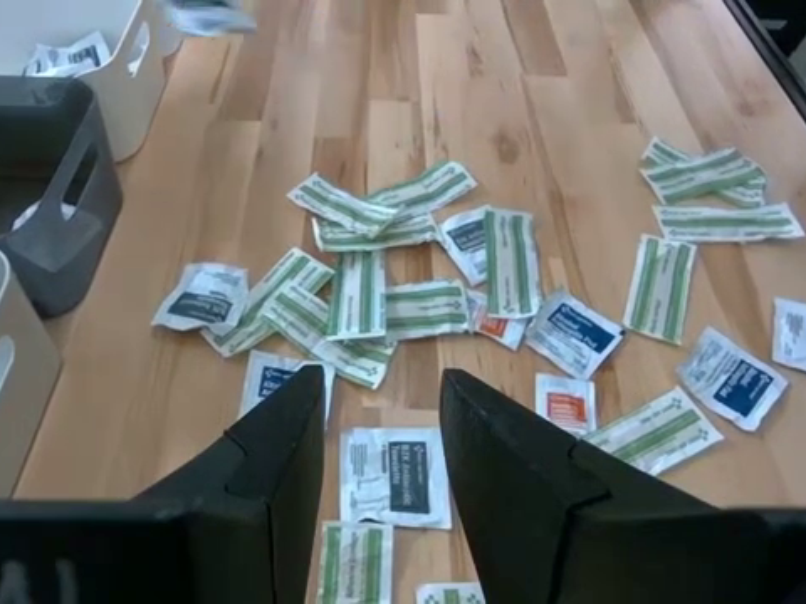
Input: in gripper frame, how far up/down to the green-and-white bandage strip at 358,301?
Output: down by 5.6 cm
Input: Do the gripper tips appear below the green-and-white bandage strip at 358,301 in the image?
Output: yes
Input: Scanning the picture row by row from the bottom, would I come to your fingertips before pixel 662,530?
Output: no
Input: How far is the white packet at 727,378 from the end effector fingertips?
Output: 29.4 cm
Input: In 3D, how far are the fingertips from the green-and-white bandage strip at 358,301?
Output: 22.7 cm
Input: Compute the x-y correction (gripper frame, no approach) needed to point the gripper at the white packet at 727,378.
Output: right by 21.2 cm; down by 9.0 cm
